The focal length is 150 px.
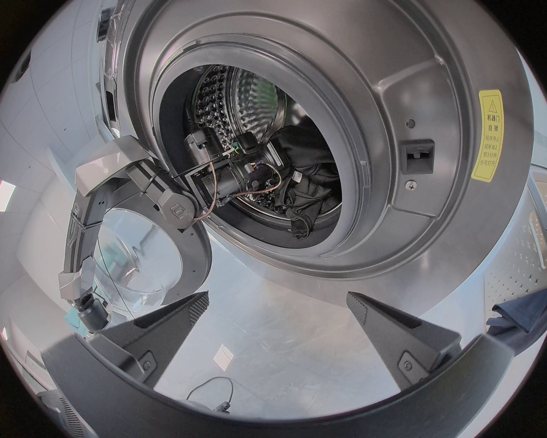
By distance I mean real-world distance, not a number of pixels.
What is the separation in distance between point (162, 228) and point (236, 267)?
1.737ft

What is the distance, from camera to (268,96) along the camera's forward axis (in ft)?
1.084

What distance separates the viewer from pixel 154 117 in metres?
0.144

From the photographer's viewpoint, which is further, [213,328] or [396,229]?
[213,328]

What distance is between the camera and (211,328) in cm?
55.1

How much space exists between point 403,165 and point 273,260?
0.317 meters

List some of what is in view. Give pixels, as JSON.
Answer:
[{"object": "yellow sticker", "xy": [489, 135]}]

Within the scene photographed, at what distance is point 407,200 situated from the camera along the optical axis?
87 millimetres

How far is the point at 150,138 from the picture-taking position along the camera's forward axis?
202mm

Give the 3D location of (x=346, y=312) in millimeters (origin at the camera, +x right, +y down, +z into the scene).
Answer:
(226, 293, 382)

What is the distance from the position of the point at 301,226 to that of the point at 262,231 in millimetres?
97

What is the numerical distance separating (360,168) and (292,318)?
526mm

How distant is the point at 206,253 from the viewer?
0.376 m

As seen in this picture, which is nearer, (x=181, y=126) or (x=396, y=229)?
(x=396, y=229)

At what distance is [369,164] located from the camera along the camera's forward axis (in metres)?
0.085

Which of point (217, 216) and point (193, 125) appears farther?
point (217, 216)

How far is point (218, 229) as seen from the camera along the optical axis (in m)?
0.386

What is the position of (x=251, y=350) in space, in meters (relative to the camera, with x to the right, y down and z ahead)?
(-0.079, 0.477, 0.418)
